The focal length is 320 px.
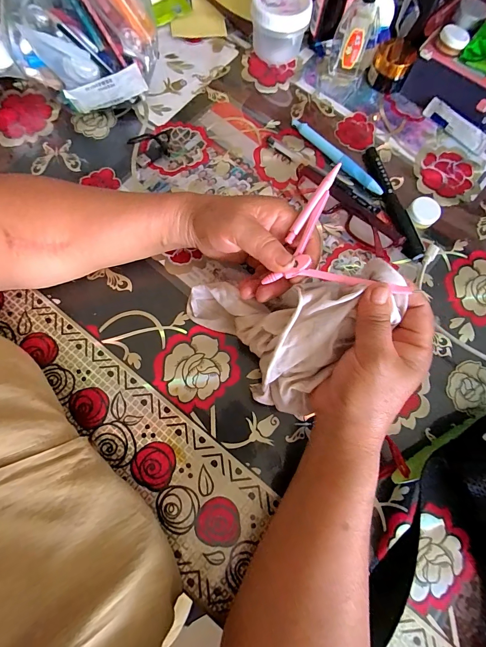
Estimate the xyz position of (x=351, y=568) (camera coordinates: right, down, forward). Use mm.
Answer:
(69, 155, 202)

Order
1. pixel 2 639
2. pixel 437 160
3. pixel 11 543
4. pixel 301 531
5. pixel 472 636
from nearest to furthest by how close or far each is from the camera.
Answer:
pixel 2 639, pixel 11 543, pixel 301 531, pixel 472 636, pixel 437 160

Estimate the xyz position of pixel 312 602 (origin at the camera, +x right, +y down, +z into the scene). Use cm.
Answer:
(4.3, 17.0, 19.5)

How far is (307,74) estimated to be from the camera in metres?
0.39

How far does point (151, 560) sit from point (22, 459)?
4.22 inches

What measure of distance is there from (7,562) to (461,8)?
60.5cm

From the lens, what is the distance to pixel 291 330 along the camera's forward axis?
240 mm

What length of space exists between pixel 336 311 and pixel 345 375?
0.05 m

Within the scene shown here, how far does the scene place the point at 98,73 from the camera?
0.33 metres

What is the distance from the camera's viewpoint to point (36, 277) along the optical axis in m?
0.29

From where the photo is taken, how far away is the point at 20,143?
0.36 meters

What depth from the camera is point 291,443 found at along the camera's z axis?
28.3 cm

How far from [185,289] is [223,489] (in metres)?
0.19

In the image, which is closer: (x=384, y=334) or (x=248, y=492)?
(x=384, y=334)

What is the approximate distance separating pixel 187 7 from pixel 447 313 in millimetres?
491

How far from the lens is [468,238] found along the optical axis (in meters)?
0.34

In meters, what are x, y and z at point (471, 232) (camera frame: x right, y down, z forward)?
(0.244, -0.098, 0.341)

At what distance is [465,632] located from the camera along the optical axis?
0.816ft

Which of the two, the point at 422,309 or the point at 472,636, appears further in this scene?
the point at 472,636

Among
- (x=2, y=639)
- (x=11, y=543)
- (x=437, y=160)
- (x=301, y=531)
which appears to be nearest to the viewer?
(x=2, y=639)

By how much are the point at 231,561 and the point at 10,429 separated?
19.4 centimetres

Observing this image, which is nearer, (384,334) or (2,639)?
(2,639)

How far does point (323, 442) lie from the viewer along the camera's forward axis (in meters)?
0.23
